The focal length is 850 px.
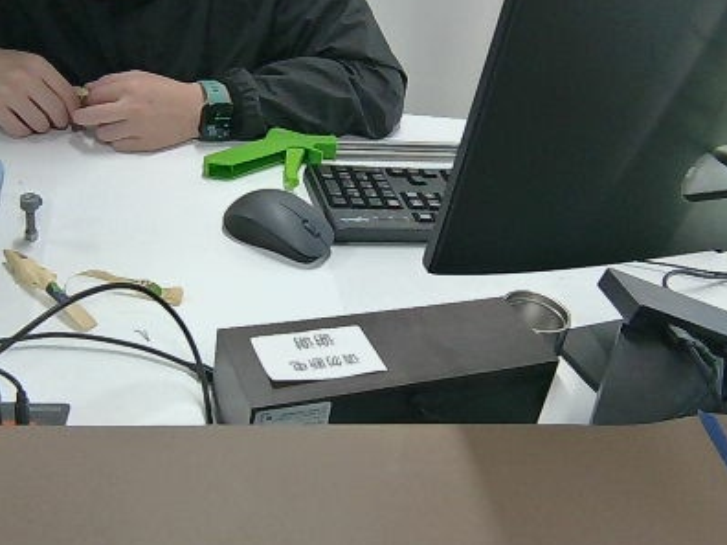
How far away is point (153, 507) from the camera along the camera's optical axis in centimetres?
38.8

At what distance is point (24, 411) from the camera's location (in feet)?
1.673

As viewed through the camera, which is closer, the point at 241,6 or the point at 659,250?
the point at 659,250

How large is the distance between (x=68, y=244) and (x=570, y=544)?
0.503 metres

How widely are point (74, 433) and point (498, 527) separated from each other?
21.3 cm

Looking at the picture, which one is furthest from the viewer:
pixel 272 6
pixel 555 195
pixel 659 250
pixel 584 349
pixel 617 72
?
pixel 272 6

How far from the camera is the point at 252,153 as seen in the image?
906 mm

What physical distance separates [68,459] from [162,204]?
44.7 cm

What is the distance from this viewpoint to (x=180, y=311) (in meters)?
0.684

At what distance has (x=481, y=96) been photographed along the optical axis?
0.464 metres

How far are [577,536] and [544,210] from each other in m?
0.204

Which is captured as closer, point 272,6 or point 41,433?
point 41,433

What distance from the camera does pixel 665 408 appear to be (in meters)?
0.623

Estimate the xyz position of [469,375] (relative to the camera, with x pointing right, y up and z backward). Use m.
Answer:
(0.071, -0.069, -0.569)

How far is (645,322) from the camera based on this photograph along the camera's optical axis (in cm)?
68.3

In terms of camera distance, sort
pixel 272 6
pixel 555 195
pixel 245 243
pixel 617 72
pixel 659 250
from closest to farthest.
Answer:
pixel 617 72, pixel 555 195, pixel 659 250, pixel 245 243, pixel 272 6

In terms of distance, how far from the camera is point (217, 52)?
1.035m

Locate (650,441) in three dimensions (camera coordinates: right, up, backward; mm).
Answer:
(163, -96, -484)

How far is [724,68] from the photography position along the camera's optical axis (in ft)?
1.695

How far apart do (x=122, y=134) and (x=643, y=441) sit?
2.053 feet

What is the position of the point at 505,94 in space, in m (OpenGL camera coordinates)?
(0.077, 0.097, -0.464)

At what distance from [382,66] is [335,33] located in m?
0.069

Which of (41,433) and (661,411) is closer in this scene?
(41,433)
